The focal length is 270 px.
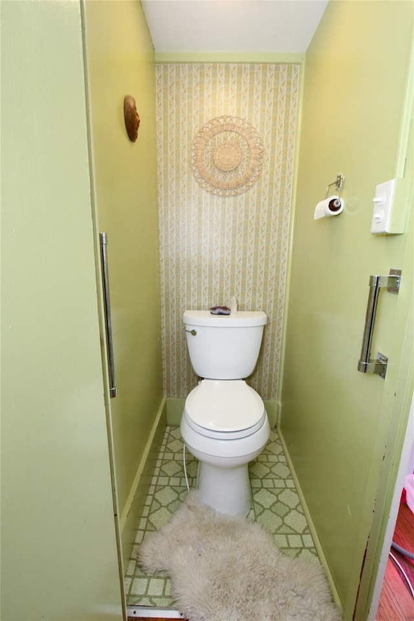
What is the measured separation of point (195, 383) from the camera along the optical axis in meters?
1.81

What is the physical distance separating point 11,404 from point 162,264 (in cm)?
132

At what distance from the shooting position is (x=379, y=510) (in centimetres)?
71

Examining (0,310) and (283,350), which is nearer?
(0,310)

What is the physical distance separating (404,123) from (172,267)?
1.23 meters

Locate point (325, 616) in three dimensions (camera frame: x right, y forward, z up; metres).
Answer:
(0.38, 0.86, -0.97)

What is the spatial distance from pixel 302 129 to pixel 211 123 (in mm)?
491

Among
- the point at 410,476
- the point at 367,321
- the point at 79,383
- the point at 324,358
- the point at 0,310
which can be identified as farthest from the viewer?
the point at 410,476

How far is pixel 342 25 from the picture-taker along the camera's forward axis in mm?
970

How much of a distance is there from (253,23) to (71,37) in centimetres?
119

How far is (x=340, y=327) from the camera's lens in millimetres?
945

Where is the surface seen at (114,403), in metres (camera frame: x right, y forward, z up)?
(-0.31, 0.92, -0.32)

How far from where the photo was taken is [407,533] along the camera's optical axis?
3.80 ft

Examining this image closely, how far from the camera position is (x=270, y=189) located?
1549 mm

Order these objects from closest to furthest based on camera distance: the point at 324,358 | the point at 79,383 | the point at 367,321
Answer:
1. the point at 79,383
2. the point at 367,321
3. the point at 324,358

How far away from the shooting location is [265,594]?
35.8 inches

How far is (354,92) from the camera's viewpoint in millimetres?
871

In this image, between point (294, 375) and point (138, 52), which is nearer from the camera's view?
point (138, 52)

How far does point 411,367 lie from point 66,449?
764mm

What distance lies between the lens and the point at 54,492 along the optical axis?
0.49m

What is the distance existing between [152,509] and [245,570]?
47 cm

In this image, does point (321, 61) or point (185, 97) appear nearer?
point (321, 61)

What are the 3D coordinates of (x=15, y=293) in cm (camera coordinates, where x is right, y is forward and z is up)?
(-28, 40, 3)
